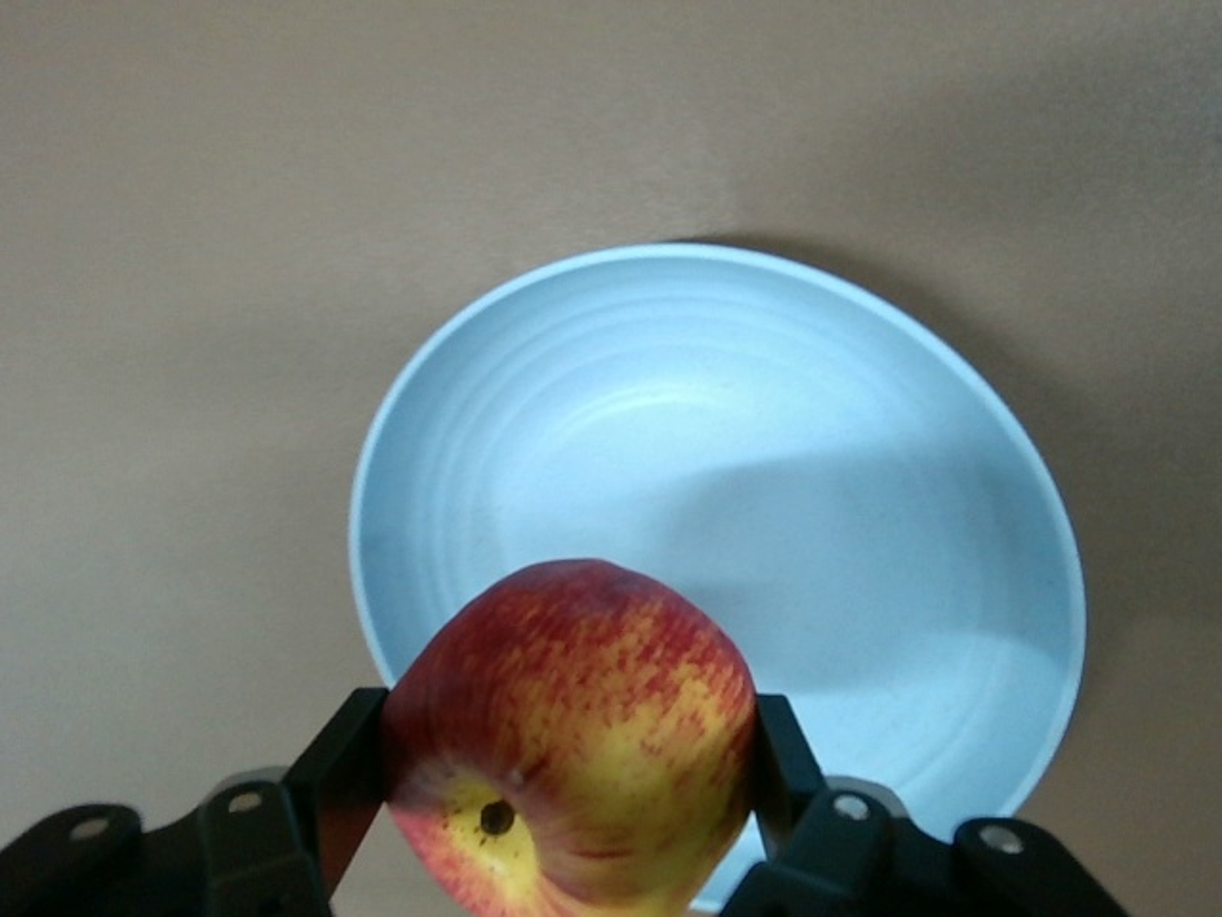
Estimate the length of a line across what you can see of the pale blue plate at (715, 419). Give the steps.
Real size: about 18.4 cm
Opposite edges: (377, 413), (1083, 610)
Apparent size = sqrt((1083 - 377)^2 + (610 - 413)^2) = 733 px
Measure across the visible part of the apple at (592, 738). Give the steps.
Real size: about 6.8 cm
Opposite edges: (382, 738), (753, 738)
Apparent size = 753 - 382 = 371 px
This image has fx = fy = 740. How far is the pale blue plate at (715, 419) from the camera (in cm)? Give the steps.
Distance from the camera = focal length * real size / apparent size = 740 * 18.4 / 733 = 18.6 cm
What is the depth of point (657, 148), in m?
0.189
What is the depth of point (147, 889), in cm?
10.1
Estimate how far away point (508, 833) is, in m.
0.129
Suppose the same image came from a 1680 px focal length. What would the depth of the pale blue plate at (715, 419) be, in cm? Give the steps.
Distance from the camera = focal length * real size / apparent size = 1680 * 18.4 / 733 = 42.2 cm
